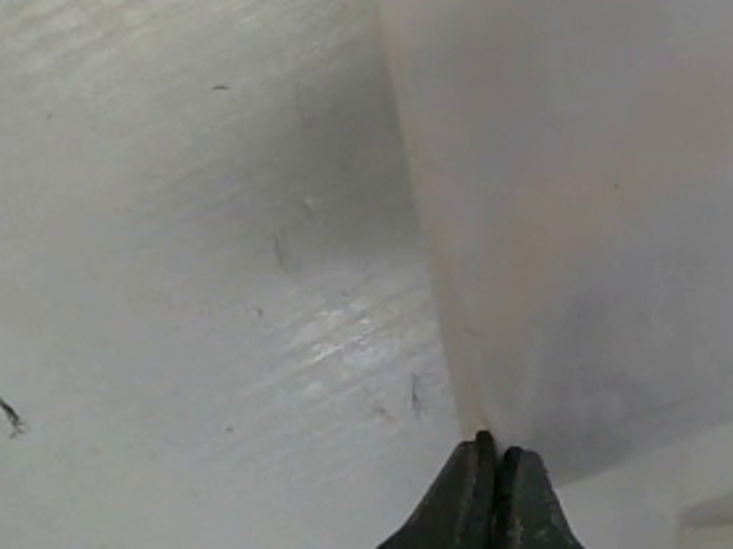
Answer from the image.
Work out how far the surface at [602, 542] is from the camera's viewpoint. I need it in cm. 21.9cm.
